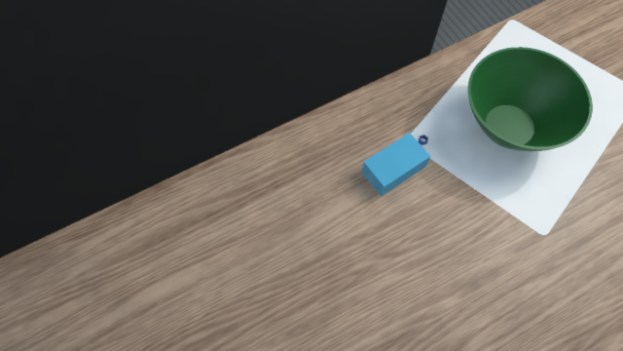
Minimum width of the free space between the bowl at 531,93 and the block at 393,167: 7.7 cm
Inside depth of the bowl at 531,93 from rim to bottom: 7.7 cm
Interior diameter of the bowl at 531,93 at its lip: 15.8 cm
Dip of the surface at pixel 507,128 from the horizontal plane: 0°
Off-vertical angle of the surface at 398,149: 90°
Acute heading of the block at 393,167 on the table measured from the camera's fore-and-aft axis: 56°
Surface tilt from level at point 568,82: 65°
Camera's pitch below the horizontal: 64°
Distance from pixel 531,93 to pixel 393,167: 24.6 cm
